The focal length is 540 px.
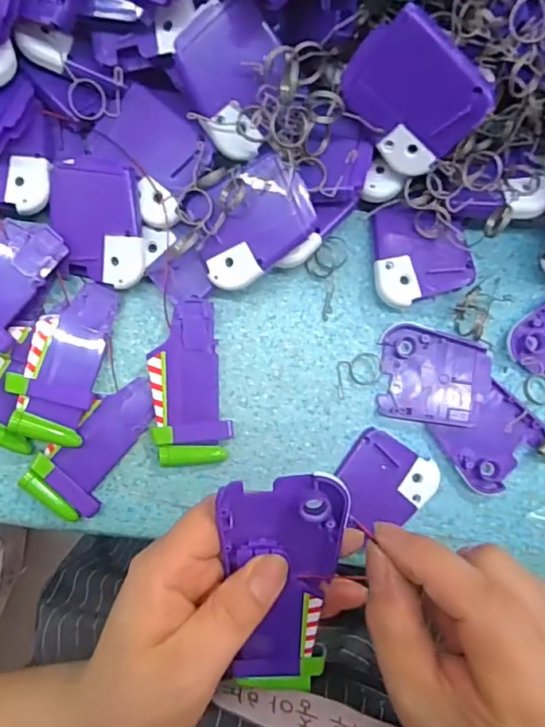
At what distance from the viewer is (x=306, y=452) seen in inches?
12.22

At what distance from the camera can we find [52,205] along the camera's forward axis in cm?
28.4

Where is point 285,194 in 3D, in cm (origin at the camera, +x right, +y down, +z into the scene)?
(0.5, -8.3, 27.4)

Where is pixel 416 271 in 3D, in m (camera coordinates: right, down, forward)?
(0.078, -0.050, 0.306)

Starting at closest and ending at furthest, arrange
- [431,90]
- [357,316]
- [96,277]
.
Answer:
[431,90]
[96,277]
[357,316]

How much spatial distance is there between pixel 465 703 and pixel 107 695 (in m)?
0.14

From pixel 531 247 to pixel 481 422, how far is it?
0.346 ft

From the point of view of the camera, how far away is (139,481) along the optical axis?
300 mm

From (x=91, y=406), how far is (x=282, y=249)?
0.441ft

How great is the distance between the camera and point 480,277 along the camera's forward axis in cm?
31.9

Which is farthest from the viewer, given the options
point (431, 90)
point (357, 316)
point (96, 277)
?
point (357, 316)

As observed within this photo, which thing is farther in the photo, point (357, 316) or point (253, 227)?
point (357, 316)

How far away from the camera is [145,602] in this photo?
0.20 meters

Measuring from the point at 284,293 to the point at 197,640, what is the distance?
0.19 metres

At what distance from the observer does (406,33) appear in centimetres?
24.5

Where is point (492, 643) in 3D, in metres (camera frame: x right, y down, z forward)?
(0.070, 0.089, 0.168)

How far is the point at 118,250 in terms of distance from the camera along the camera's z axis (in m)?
0.28

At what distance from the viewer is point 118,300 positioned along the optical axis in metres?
0.30

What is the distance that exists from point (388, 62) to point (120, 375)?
7.98 inches

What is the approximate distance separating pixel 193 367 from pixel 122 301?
0.06 meters

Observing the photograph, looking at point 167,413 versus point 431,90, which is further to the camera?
point 167,413

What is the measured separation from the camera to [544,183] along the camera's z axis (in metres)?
0.30

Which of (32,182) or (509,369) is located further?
(509,369)
